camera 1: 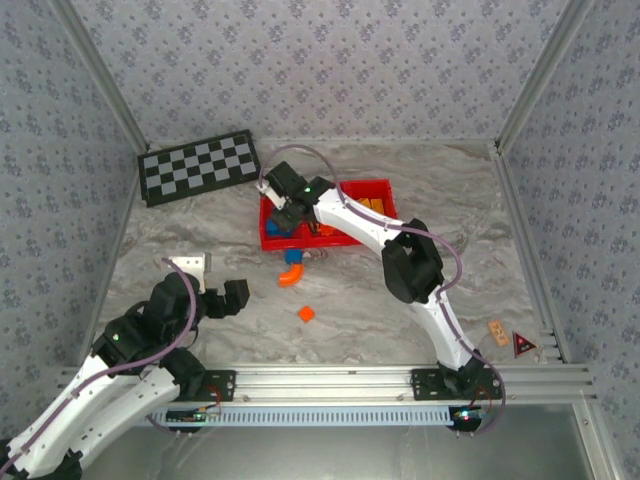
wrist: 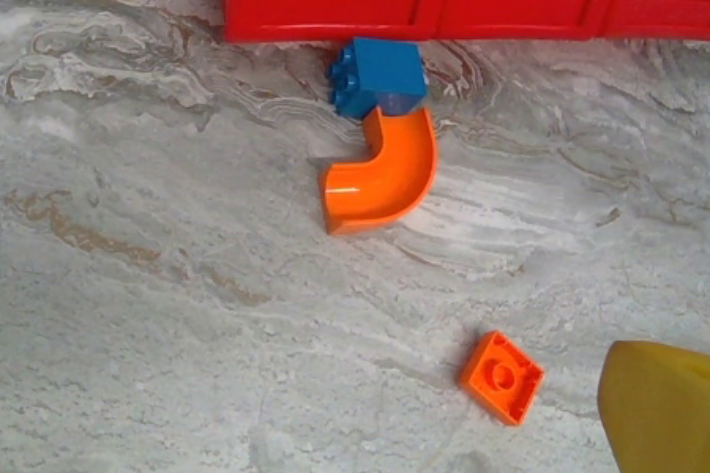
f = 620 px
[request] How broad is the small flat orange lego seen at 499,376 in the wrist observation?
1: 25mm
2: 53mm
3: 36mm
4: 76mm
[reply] 3
